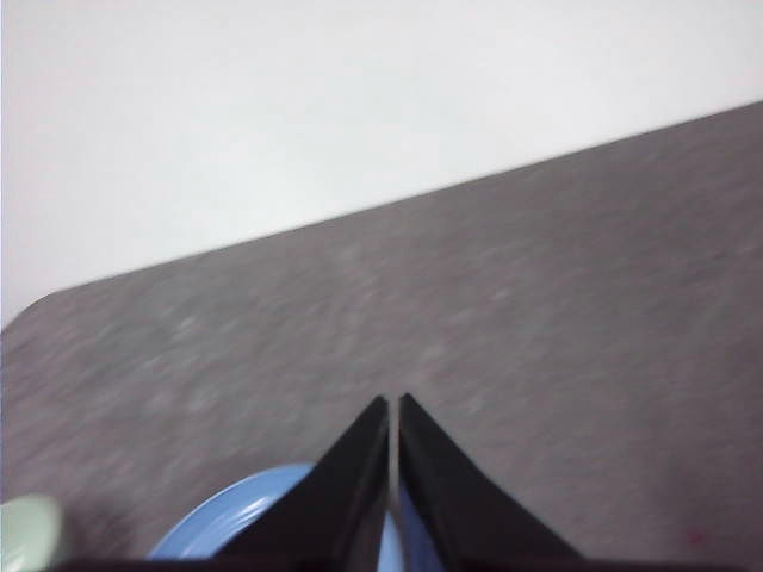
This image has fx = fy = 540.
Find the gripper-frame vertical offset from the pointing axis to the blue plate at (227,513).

9.0 inches down

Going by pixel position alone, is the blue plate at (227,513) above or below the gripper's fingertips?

below

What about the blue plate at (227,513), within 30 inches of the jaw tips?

yep

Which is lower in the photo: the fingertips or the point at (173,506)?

the point at (173,506)

